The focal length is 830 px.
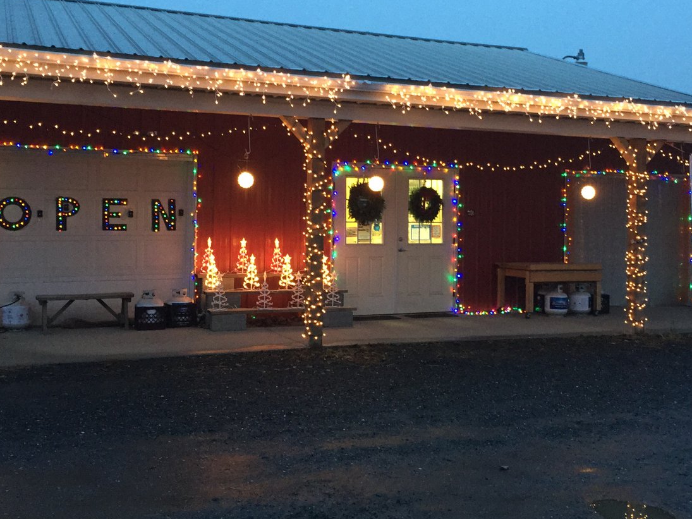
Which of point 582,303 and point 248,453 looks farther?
point 582,303

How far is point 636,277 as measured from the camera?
10711 millimetres

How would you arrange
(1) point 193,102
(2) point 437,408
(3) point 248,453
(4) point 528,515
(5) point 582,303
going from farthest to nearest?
1. (5) point 582,303
2. (1) point 193,102
3. (2) point 437,408
4. (3) point 248,453
5. (4) point 528,515

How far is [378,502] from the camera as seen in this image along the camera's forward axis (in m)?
4.62

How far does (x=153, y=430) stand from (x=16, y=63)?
12.2ft

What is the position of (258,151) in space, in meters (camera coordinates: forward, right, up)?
(11.36, -1.20, 1.49)

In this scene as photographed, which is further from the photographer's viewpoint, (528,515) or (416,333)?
(416,333)

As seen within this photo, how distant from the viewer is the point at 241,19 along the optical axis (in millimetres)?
14210

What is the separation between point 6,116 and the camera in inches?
398

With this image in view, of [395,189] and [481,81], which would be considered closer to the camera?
[481,81]

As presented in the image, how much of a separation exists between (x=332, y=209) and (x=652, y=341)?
4.63 m

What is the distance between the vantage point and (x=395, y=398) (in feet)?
23.2

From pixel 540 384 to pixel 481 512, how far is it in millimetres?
3403

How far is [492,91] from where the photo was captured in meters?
9.22

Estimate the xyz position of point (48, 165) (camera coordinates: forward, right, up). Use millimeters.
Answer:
(10496, -3733, 1181)

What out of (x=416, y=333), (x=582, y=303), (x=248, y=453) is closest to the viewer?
(x=248, y=453)

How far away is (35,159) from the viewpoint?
10409 mm

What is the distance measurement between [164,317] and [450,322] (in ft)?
12.7

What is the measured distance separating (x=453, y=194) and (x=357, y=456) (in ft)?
24.6

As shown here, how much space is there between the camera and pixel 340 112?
9.08 metres

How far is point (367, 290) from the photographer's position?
12.1 meters

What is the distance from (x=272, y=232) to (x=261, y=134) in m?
1.36

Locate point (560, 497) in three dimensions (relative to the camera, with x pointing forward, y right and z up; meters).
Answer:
(4.71, 1.21, -1.33)
